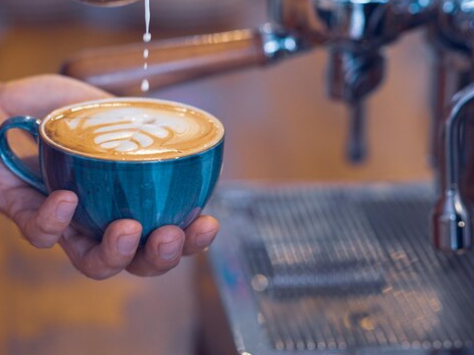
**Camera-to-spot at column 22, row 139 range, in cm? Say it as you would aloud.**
Eighty-eight centimetres

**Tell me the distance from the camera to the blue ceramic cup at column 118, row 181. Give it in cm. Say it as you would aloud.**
Seventy-four centimetres

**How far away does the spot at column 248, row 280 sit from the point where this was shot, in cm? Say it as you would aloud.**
Ninety-one centimetres

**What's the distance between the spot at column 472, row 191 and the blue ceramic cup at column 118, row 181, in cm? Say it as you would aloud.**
Twenty-eight centimetres

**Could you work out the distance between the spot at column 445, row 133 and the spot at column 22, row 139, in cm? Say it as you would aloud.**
Twenty-six centimetres

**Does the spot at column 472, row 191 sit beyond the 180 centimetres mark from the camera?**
No

